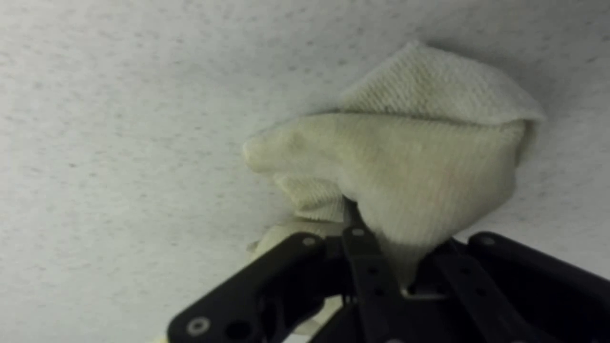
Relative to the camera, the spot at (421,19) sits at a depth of 13.1 centimeters.
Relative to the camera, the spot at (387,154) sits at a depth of 13.2 centimeters.
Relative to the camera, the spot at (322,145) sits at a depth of 14.2 centimeters.
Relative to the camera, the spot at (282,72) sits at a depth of 14.2 centimeters.
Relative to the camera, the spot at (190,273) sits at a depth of 22.0 centimeters.
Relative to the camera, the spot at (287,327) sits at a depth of 11.1 centimeters.
